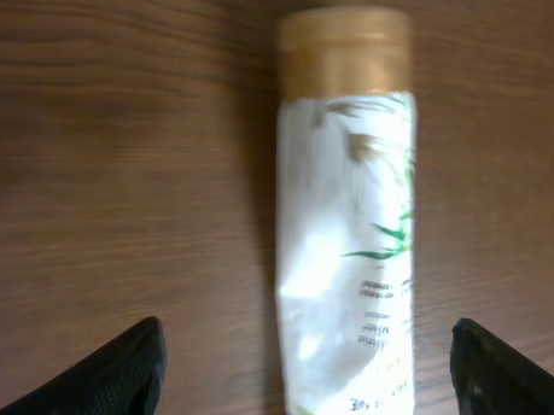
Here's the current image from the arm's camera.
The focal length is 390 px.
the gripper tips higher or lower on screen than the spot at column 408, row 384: Higher.
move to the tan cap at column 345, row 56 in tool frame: 1.4 centimeters to the right, then 5.9 centimeters up, then 7.3 centimeters forward.
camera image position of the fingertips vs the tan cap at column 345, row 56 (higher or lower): Lower.
